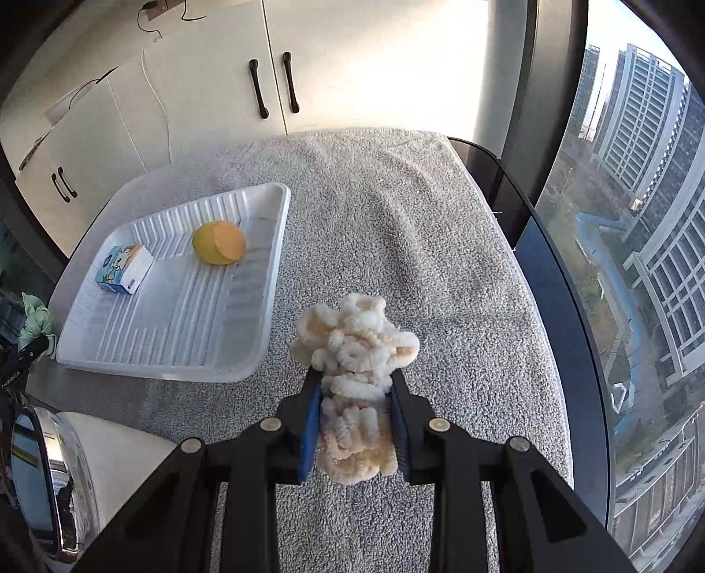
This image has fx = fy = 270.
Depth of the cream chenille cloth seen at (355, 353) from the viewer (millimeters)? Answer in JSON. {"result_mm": 101}
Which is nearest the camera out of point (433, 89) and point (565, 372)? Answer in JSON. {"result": "point (565, 372)"}
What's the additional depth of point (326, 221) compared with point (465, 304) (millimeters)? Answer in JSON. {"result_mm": 54}
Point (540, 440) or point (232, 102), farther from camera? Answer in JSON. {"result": "point (232, 102)"}
